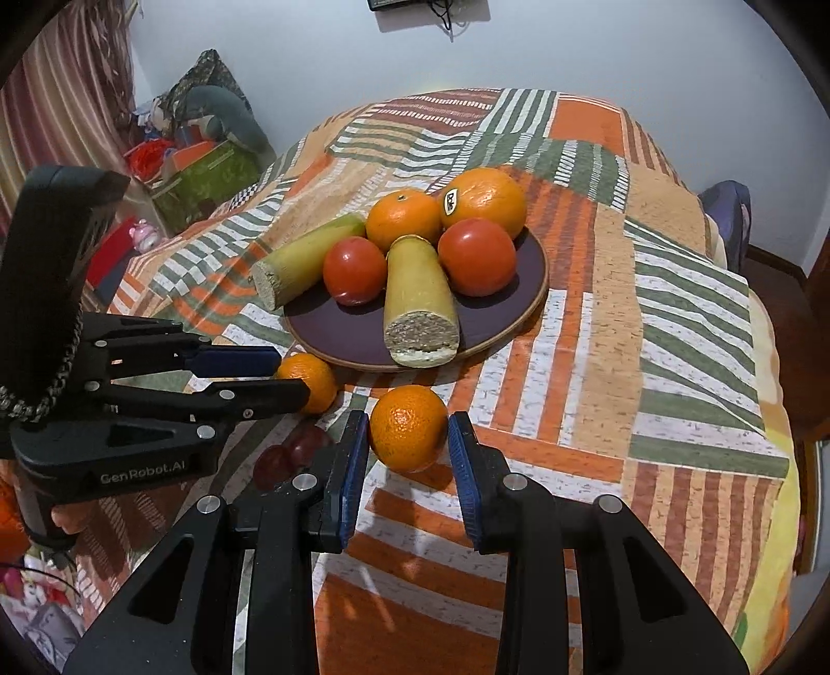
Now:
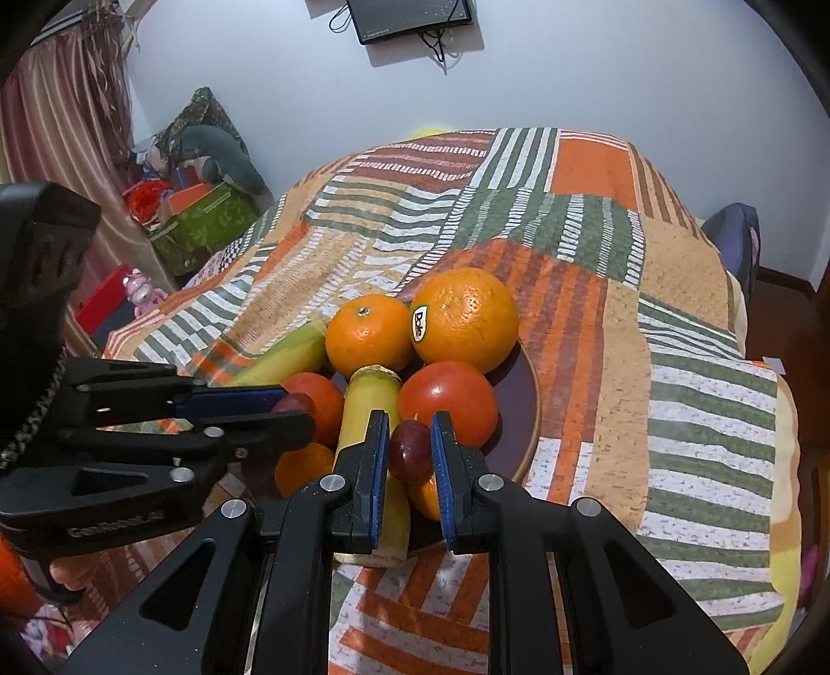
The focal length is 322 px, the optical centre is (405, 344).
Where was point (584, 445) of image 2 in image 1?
[586, 294]
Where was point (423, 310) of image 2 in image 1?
[454, 191]
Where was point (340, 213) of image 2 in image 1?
[361, 147]
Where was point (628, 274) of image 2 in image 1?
[615, 200]
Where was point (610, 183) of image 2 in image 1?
[601, 135]
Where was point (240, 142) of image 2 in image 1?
[246, 101]
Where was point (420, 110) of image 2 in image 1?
[426, 74]
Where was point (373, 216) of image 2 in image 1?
[393, 151]
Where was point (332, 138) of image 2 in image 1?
[338, 98]
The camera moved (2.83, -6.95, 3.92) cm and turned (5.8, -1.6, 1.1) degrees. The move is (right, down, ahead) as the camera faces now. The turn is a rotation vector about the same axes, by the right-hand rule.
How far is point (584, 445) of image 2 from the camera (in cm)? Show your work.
In image 1: (586, 294)
Lens distortion: too large to triangulate
Estimated depth ≈ 14.4 cm
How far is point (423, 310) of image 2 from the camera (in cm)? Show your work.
In image 1: (454, 191)
Lens distortion: too large to triangulate
Estimated depth ≈ 18.2 cm
